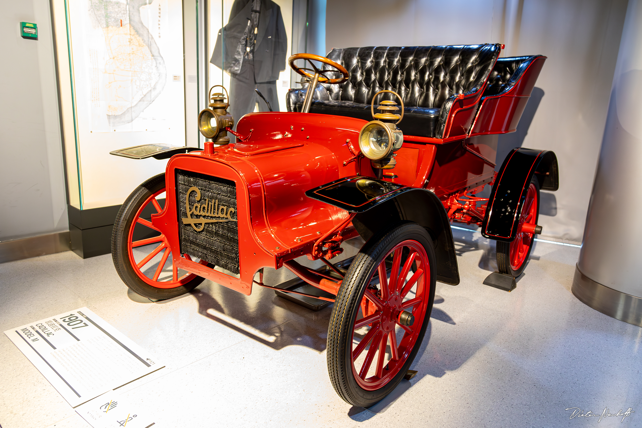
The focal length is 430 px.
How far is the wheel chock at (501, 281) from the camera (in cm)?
309.4
